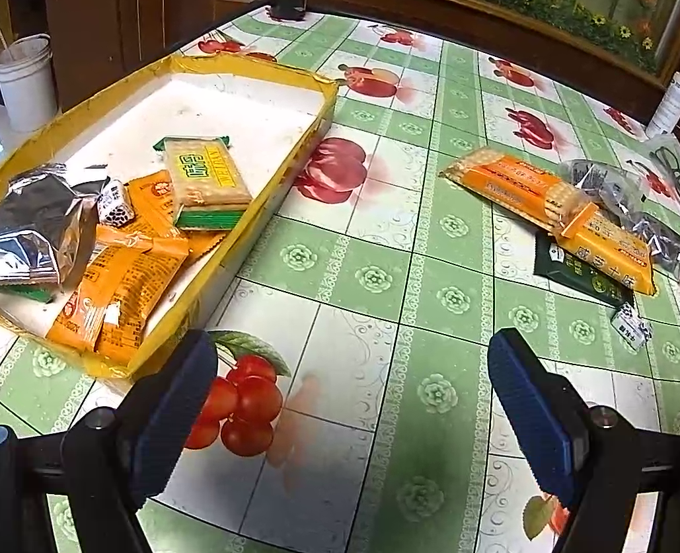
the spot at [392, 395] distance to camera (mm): 206
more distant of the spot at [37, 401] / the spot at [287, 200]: spot at [287, 200]
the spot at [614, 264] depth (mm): 257
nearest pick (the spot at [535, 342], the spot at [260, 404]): spot at [260, 404]
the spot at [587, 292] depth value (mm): 268
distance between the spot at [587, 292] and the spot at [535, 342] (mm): 73
